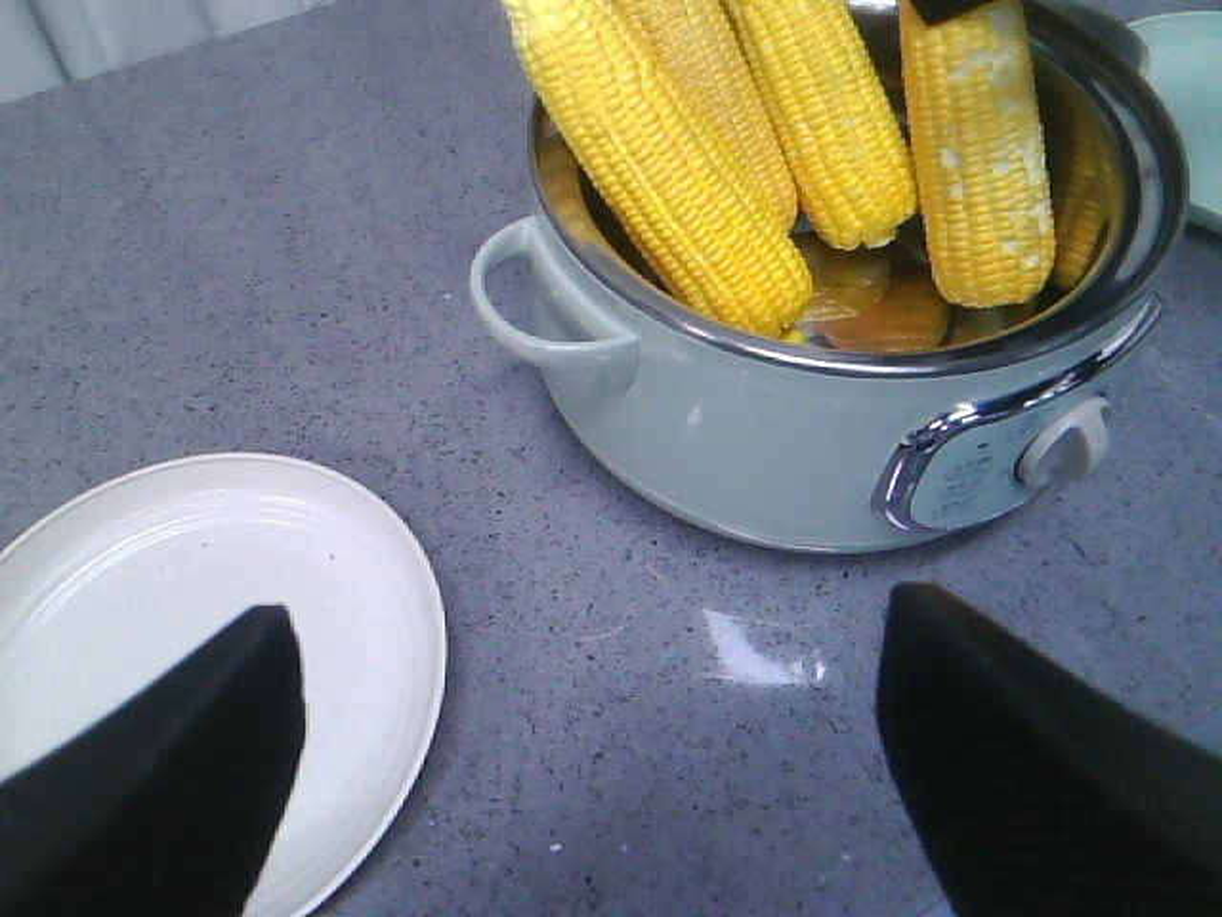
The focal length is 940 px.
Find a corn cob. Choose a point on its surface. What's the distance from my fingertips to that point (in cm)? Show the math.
Where the fingertips would meet: at (594, 653), depth ~ 12.0 cm
Corn cob: at (673, 176), depth ~ 35.2 cm
Forward = object depth - fingertip depth = 35.2 - 12.0 = 23.2 cm
Right of the fingertips ~ 3.0 cm
Down from the fingertips ~ -11.9 cm
Total distance = sqrt(forward**2 + right**2 + down**2) = sqrt(23.2**2 + 3.0**2 + (-11.9)**2) = 26.2 cm
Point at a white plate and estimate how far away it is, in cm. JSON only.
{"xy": [155, 558], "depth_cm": 39.8}
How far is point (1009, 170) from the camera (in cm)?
33.9
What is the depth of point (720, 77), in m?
0.38
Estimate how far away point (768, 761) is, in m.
0.36
